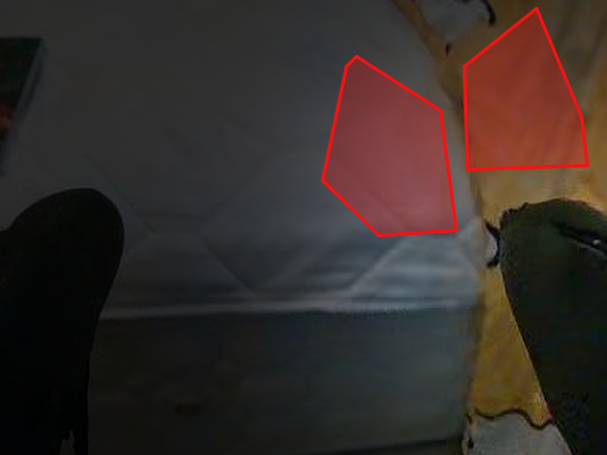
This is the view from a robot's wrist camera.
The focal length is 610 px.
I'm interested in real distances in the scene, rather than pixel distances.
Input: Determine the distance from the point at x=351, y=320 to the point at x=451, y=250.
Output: The segment joining the point at x=351, y=320 and the point at x=451, y=250 has a length of 0.094 m.
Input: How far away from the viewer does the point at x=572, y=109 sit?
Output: From where the picture was taken, the point at x=572, y=109 is about 0.452 m away.
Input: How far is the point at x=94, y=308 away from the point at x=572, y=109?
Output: Taking depth into account, the point at x=94, y=308 and the point at x=572, y=109 are 0.439 m apart.
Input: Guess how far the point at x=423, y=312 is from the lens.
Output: The camera is separated from the point at x=423, y=312 by 0.491 m.
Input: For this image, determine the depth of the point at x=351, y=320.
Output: In camera coordinates, the point at x=351, y=320 has a depth of 0.488 m.
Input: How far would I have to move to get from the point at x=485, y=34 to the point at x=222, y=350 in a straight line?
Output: The segment joining the point at x=485, y=34 and the point at x=222, y=350 has a length of 0.322 m.
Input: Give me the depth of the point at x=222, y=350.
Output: Judging by eye, the point at x=222, y=350 is 0.493 m from the camera.
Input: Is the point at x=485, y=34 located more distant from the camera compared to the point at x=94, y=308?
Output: Yes.
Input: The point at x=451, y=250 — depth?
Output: The distance from the camera to the point at x=451, y=250 is 0.466 m.
